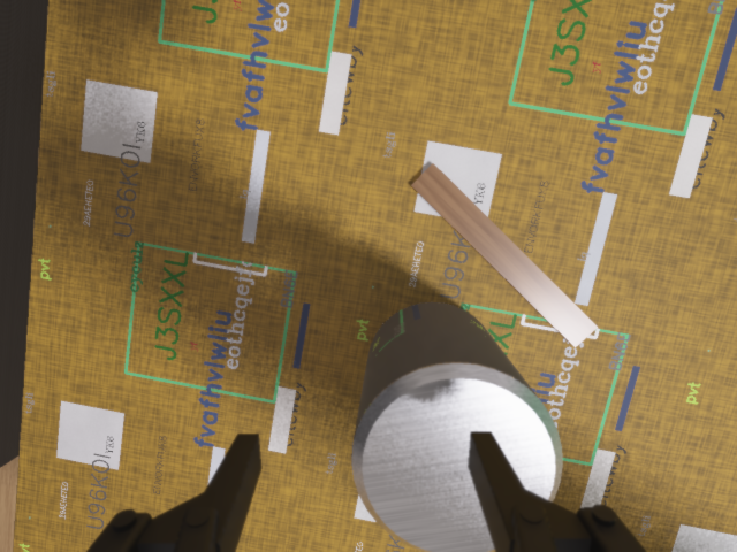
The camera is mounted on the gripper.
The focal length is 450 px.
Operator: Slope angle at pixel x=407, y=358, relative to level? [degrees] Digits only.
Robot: 90
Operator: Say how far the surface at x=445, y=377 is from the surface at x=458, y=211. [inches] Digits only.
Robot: 4.7
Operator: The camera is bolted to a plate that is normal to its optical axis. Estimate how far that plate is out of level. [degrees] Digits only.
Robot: 9
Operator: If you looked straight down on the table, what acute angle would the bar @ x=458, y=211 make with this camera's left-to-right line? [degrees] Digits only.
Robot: 44
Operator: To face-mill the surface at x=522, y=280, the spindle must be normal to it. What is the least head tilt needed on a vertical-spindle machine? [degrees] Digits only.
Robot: 0
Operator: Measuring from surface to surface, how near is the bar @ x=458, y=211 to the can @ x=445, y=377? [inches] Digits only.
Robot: 1.1
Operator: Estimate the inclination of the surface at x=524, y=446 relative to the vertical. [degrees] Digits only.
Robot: 90
